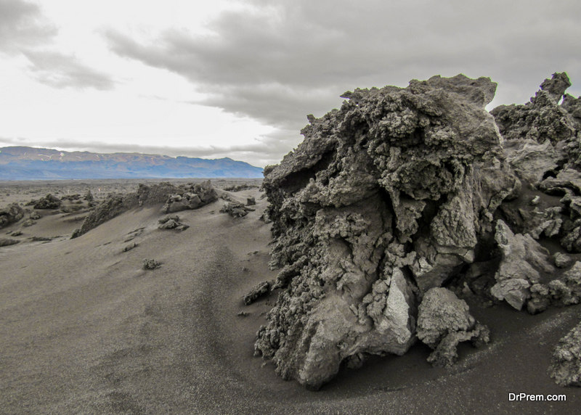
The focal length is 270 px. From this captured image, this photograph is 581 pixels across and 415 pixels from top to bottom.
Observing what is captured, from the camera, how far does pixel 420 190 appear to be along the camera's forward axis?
439 centimetres

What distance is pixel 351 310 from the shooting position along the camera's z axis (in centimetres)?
434

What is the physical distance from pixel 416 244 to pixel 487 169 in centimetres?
241

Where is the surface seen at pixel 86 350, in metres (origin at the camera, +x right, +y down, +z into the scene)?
(-3.77, 2.65, 5.05)

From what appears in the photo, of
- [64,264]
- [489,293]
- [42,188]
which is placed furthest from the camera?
[42,188]

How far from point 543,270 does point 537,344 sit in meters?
1.31

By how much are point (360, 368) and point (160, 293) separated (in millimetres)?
5007

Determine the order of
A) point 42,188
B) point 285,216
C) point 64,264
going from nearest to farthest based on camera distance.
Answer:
1. point 285,216
2. point 64,264
3. point 42,188

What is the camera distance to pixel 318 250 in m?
5.19

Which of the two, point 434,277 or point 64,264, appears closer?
point 434,277

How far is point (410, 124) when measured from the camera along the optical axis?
399 cm

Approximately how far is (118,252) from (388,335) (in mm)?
9398

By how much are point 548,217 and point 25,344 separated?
1030 cm

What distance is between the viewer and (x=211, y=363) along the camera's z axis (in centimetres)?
470

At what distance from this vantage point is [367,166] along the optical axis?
476 cm

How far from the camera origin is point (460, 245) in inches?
171

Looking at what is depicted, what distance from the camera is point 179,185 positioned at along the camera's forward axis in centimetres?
1512

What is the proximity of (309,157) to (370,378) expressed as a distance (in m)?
4.49

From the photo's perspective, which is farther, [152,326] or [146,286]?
[146,286]

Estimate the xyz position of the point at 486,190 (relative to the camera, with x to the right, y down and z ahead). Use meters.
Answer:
(3.87, -0.34, 5.38)

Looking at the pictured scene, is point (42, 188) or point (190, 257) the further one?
point (42, 188)

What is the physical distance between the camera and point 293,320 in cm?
467

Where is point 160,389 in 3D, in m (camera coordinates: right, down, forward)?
(-1.97, 2.76, 4.12)
